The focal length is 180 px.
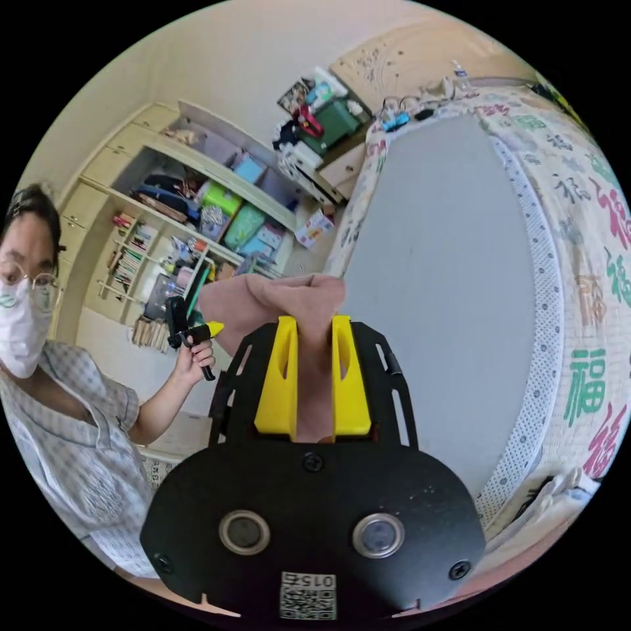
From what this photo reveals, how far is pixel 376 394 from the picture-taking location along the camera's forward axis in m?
0.069

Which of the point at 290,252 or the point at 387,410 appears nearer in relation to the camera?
the point at 387,410

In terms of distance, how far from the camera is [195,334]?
0.306m

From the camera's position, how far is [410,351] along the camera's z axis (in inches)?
9.22

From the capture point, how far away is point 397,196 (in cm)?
36.5

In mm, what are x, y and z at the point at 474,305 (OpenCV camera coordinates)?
(200, -21, 184)

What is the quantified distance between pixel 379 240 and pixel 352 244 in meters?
0.086

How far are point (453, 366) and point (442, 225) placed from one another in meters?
0.241

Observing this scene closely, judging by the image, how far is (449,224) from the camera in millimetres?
245

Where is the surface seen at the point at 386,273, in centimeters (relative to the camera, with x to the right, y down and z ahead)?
(12.5, -8.7, 31.2)

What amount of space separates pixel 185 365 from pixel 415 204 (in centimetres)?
60.8

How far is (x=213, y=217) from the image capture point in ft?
4.763

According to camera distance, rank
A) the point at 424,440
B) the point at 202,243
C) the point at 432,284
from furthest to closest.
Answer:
1. the point at 202,243
2. the point at 432,284
3. the point at 424,440

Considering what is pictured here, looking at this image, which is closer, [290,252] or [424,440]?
[424,440]

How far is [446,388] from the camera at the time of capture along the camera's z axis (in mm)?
181

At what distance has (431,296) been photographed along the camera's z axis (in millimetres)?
236

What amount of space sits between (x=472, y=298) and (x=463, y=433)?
16.6 cm

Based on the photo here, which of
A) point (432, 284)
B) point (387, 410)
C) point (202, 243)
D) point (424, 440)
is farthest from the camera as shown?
point (202, 243)

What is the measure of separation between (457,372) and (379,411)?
0.605 feet

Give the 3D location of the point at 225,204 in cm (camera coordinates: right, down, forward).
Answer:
(-88.3, -111.6, 143.1)

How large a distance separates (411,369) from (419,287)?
12.3 cm

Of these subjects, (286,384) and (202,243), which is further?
(202,243)

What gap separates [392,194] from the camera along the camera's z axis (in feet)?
1.245
